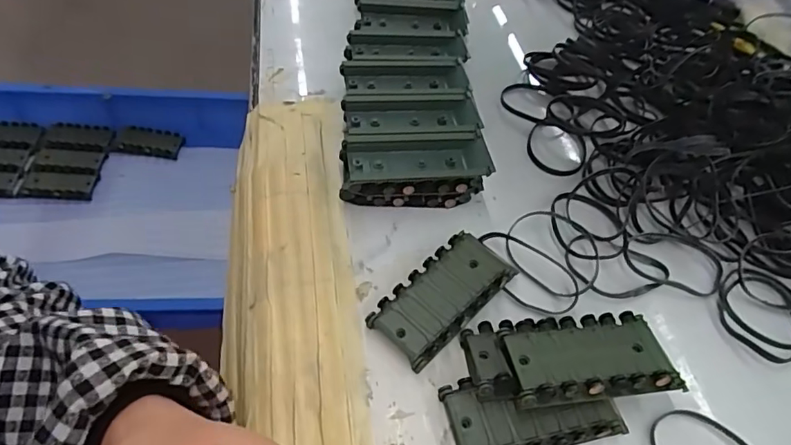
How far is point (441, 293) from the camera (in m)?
0.306
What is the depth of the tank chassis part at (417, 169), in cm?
36.8
